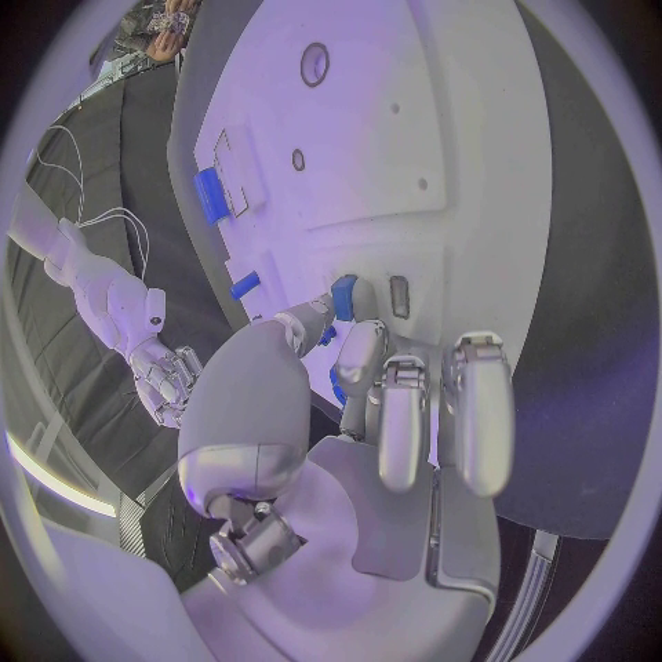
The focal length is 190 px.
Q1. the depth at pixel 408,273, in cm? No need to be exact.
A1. Pixel 408,273 is at a depth of 10 cm.

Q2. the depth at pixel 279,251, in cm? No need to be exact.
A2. Pixel 279,251 is at a depth of 18 cm.

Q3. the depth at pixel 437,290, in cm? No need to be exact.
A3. Pixel 437,290 is at a depth of 9 cm.

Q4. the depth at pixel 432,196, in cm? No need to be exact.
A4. Pixel 432,196 is at a depth of 7 cm.

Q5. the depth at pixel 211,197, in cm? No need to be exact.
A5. Pixel 211,197 is at a depth of 19 cm.

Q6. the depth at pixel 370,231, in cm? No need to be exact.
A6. Pixel 370,231 is at a depth of 11 cm.

